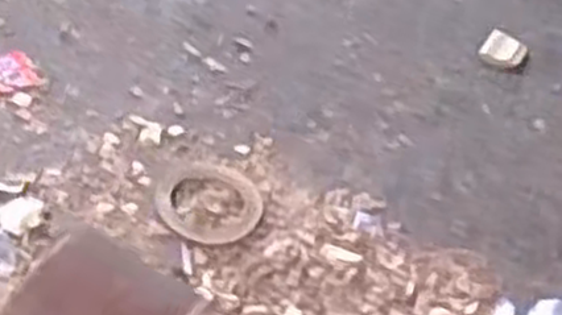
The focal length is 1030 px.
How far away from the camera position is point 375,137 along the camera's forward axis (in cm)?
102.0

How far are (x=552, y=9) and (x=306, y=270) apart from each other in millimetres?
537

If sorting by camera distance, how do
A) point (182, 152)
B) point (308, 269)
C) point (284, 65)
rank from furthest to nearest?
point (284, 65) > point (182, 152) > point (308, 269)

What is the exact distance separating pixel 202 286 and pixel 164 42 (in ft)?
1.075

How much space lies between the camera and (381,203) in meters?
0.955

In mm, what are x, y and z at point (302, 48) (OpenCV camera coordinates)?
(23, -118, 1111)

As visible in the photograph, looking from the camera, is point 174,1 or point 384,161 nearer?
point 384,161

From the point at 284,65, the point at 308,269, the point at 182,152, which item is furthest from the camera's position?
the point at 284,65

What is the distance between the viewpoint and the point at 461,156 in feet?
3.359

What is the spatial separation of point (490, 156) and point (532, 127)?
79mm

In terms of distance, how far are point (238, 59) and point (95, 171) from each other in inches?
9.09

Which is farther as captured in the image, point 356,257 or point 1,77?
point 1,77

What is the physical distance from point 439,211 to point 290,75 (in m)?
0.219

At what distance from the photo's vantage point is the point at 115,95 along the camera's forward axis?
39.95 inches

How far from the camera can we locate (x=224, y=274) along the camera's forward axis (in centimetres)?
86.5

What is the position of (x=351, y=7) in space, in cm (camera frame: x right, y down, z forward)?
(8.1, -17.3, 119.2)

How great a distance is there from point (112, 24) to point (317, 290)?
40.2cm

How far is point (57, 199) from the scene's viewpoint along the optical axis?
90.1cm

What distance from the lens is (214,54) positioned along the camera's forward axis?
3.562 ft

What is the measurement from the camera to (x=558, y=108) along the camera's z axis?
1115mm

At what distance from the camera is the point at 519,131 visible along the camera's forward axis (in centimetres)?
107.7

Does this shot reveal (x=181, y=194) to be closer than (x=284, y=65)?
Yes

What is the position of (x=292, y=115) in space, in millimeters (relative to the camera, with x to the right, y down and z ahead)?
(11, -42, 1028)
